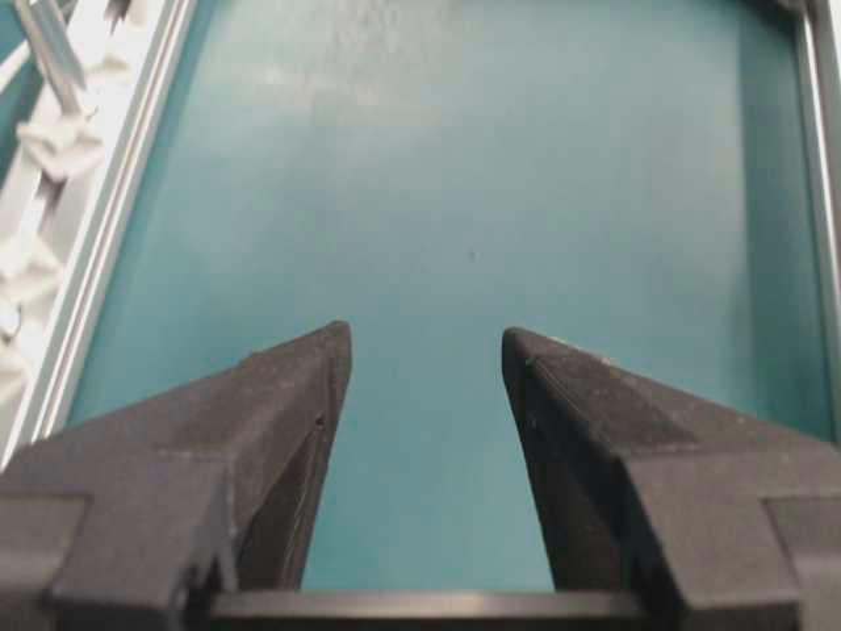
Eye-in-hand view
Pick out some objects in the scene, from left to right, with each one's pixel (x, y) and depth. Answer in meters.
gray metal rod: [44, 23]; 0.234 m
silver aluminum rail: [62, 222]; 0.254 m
white plastic clip: [67, 147]; 0.262 m

